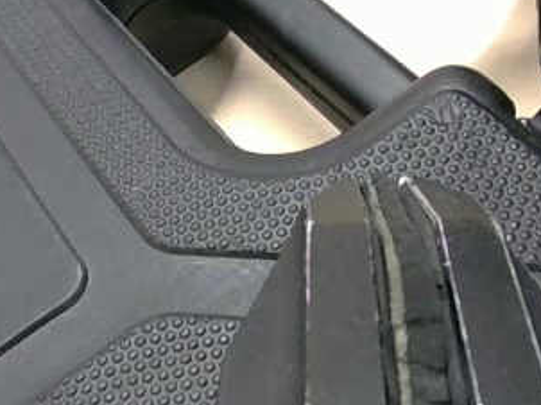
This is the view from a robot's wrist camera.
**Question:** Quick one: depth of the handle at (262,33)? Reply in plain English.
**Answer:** The camera is separated from the handle at (262,33) by 19.1 cm.

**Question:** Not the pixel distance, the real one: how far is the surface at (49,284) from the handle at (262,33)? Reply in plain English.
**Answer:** Going straight from the surface at (49,284) to the handle at (262,33) covers 9.7 cm.

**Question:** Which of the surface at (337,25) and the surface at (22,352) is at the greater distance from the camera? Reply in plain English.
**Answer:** Between the surface at (337,25) and the surface at (22,352), the object deeper in the scene is the surface at (337,25).

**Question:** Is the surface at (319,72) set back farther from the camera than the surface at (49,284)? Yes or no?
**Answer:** yes

